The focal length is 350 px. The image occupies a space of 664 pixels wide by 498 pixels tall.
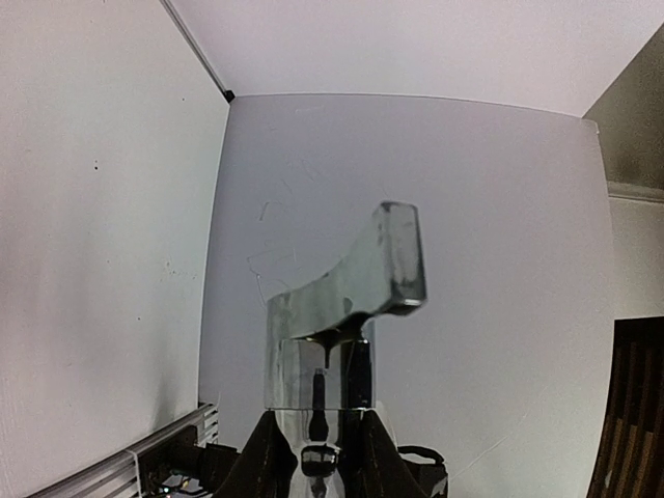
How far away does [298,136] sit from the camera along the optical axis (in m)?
0.805

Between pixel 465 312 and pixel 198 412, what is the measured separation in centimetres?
59.8

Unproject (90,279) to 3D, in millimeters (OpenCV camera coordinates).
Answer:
(-293, 46, 379)

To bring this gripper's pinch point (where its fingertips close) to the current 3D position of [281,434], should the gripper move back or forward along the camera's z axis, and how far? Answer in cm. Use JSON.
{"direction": "back", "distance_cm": 1.8}

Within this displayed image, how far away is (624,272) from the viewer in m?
1.129

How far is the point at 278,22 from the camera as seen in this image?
0.584m

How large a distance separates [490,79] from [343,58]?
33.3cm

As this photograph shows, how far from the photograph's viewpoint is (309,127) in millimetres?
807

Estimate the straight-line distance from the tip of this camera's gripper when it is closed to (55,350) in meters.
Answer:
0.380

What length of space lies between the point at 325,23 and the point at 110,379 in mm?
698

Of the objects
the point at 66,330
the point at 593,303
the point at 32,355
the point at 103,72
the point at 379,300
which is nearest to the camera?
the point at 379,300

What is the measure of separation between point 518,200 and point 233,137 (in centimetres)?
68.6

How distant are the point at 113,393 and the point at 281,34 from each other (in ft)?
2.281

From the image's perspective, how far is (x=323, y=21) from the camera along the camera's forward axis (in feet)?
1.894

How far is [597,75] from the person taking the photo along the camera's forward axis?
0.561m

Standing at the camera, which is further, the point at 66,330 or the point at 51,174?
the point at 66,330

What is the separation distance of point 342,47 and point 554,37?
433 millimetres

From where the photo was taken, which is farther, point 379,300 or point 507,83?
point 507,83

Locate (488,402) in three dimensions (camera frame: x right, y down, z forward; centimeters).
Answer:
(35.2, 33.9, 64.7)

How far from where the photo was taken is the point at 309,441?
73 millimetres

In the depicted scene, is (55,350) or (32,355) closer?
(32,355)

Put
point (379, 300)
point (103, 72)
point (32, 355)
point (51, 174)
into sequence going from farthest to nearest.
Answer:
point (103, 72)
point (51, 174)
point (32, 355)
point (379, 300)

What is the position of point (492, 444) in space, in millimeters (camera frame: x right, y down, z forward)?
(370, 441, 627)

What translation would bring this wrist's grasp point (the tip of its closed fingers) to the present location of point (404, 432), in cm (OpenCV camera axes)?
(17.0, 34.6, 56.6)

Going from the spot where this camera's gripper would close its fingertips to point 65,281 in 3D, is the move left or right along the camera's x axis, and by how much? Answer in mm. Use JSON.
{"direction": "left", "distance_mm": 298}

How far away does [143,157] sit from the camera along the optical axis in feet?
1.576

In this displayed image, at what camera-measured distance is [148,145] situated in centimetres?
49.1
